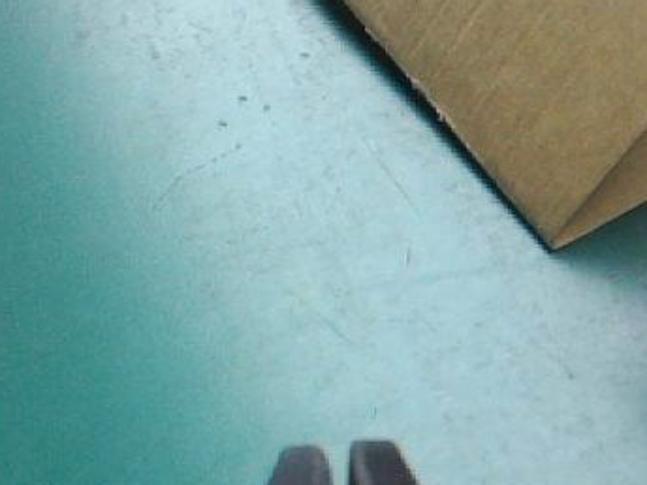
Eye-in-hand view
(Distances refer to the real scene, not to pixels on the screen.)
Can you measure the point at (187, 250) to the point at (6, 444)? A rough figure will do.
8 cm
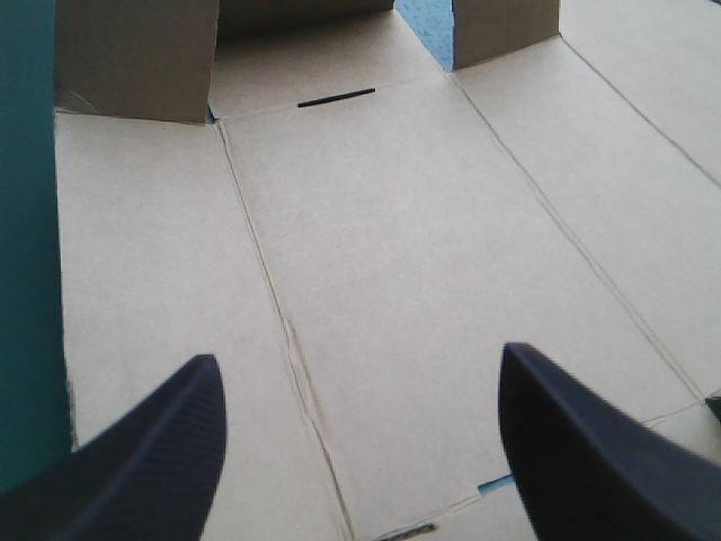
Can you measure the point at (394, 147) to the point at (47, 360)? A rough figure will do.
24 cm
